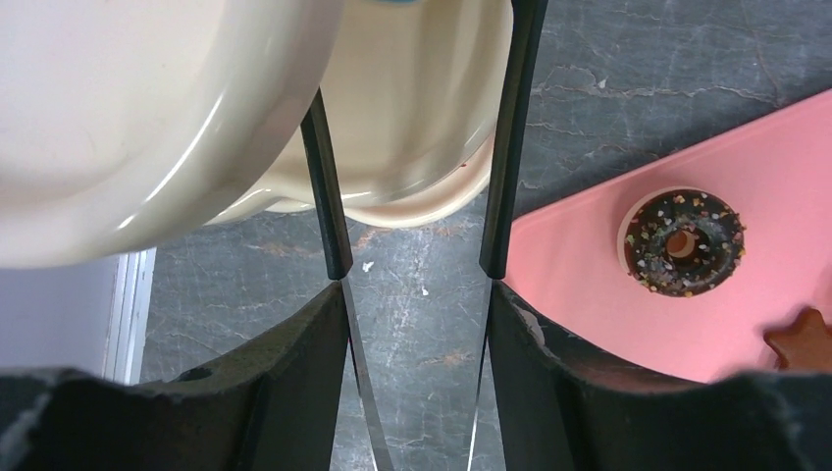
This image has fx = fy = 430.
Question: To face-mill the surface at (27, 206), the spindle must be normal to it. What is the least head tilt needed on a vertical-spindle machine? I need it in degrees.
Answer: 45°.

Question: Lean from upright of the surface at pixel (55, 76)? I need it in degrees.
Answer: 86°.

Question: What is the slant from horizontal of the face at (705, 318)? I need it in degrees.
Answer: 0°.

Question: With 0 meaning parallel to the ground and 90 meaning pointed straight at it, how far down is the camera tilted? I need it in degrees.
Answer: 74°.

